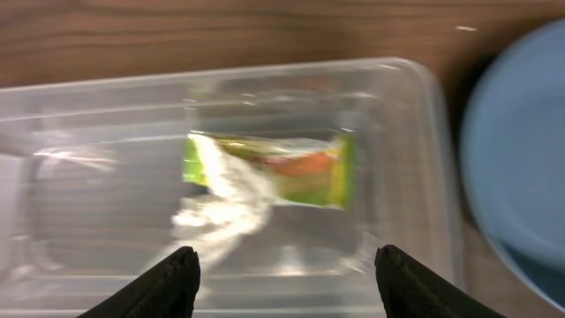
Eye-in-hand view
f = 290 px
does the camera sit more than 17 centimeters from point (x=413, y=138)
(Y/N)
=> Y
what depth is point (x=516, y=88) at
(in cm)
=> Looks like 21.8 centimeters.
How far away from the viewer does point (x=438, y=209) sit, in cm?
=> About 22.7 centimeters from the camera.
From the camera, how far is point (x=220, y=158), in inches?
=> Approximately 8.4 inches.
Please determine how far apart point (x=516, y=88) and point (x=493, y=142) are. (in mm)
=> Roughly 44 millimeters.
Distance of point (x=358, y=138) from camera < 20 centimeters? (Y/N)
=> N
